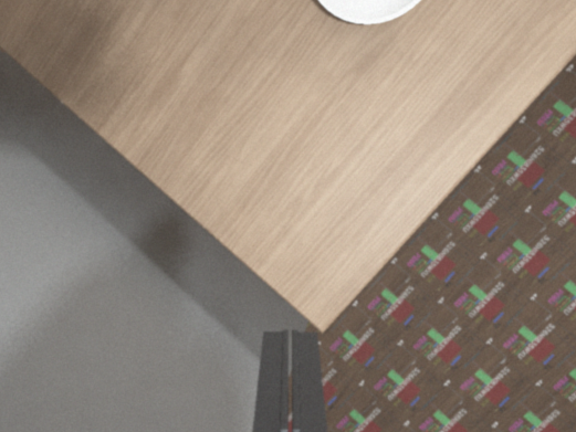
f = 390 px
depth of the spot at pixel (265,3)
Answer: Approximately 0.310 m.
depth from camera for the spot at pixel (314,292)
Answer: Approximately 0.320 m.
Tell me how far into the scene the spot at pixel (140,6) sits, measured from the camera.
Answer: Approximately 0.328 m.
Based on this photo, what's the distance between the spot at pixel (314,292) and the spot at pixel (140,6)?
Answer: Approximately 0.279 m.
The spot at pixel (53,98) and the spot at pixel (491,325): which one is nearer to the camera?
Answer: The spot at pixel (53,98).
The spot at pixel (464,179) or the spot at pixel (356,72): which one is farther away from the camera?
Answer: The spot at pixel (464,179).
